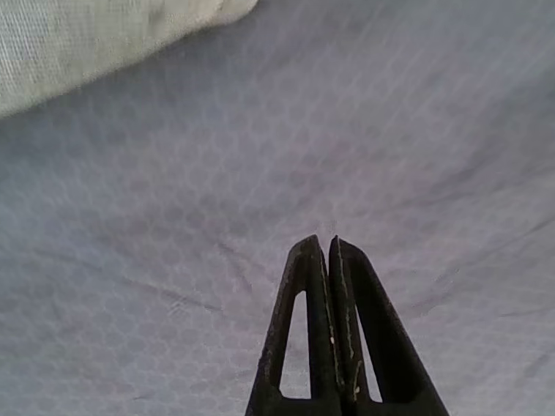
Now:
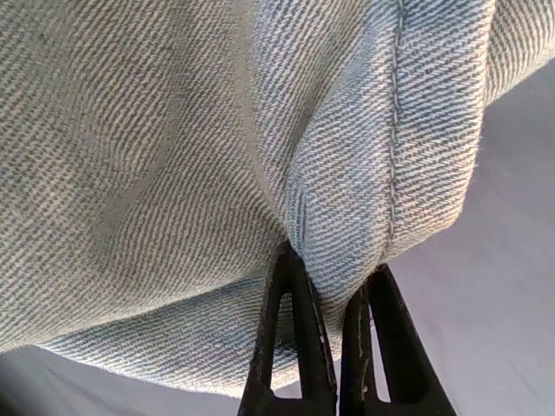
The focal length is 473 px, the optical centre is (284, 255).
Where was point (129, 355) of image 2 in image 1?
out of view
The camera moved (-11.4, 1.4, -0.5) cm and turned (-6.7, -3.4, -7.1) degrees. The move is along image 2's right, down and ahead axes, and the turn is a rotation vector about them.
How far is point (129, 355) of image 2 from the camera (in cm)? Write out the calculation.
Match in image 1: out of view, so can't triangulate
Depth by eye ~ 12.9 cm
